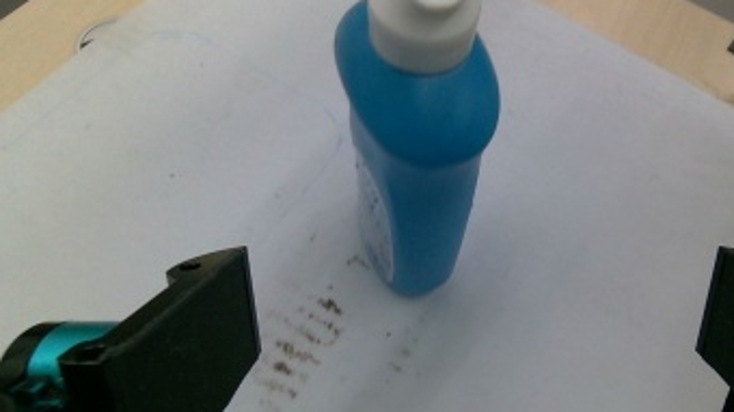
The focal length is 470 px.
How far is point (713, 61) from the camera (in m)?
0.412
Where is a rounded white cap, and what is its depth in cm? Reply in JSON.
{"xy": [422, 24], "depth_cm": 12.6}
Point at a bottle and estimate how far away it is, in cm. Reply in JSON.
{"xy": [415, 67], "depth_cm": 13.8}
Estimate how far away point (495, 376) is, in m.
0.284
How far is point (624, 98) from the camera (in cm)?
37.2
